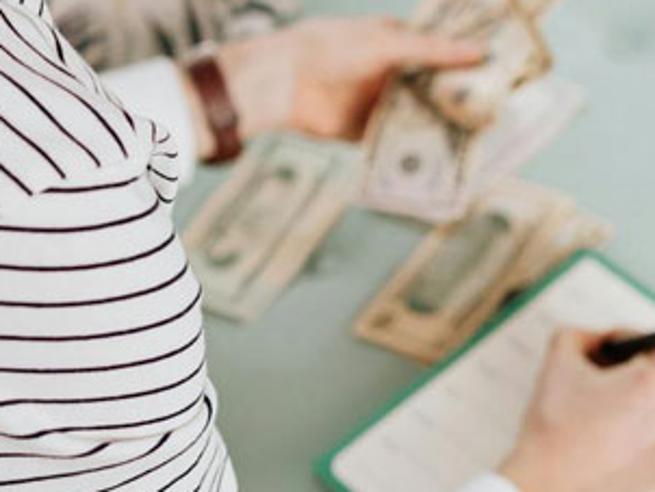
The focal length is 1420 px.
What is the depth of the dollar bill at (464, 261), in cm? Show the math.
Edges: (368, 343), (567, 197)
Actual span ≈ 22.1 cm
Span in the image = √((567 − 368)² + (343 − 197)²) = 247 px
Distance from the camera = focal length × actual span ÷ span in the image = 1420 × 22.1 ÷ 247 = 127.1 cm
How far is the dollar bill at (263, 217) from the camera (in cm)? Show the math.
Edges: (349, 143), (211, 314)
Actual span ≈ 20.5 cm
Span in the image = √((349 − 211)² + (314 − 143)²) = 220 px
Distance from the camera = focal length × actual span ÷ span in the image = 1420 × 20.5 ÷ 220 = 132.3 cm
